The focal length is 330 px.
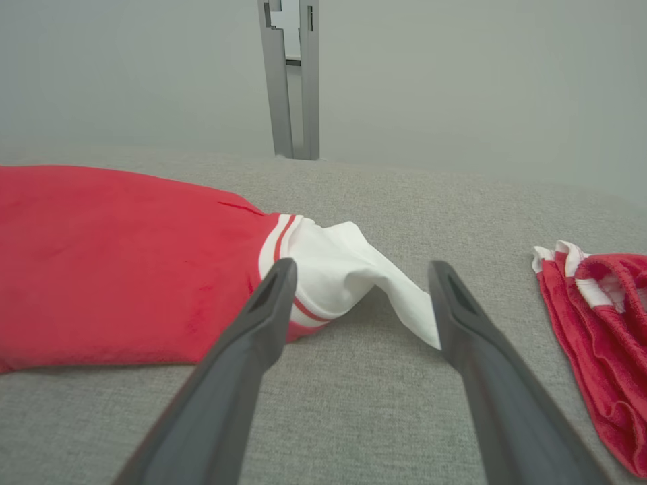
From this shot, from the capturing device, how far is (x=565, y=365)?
174 millimetres

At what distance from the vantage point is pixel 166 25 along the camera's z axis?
59.2 cm

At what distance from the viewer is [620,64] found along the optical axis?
0.520 meters

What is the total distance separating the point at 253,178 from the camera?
0.343 meters

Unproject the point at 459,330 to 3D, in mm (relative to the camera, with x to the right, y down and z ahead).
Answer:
(33, 21, 78)

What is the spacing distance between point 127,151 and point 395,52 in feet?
1.465

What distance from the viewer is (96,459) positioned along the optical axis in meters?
0.144

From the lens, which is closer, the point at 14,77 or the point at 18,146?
the point at 18,146

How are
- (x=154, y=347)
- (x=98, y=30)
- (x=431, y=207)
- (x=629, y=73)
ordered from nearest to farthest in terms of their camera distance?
(x=154, y=347) → (x=431, y=207) → (x=629, y=73) → (x=98, y=30)

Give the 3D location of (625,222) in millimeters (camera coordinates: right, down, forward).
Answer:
(299, -20, 301)

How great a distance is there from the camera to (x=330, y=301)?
0.552ft

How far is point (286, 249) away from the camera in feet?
0.649

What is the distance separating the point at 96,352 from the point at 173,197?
0.127 metres

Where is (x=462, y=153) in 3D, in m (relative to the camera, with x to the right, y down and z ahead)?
(0.282, -0.180, 0.653)

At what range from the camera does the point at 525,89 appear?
22.30 inches

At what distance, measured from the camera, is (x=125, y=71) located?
2.140 feet

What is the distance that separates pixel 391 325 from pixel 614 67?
26.58 inches

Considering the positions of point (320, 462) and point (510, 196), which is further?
point (510, 196)

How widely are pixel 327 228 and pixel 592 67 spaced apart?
62.1 cm

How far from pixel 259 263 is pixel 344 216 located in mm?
109

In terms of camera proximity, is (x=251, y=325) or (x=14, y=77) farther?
(x=14, y=77)

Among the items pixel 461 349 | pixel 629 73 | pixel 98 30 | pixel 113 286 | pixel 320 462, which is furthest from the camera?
pixel 98 30

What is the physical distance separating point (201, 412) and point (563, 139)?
771mm
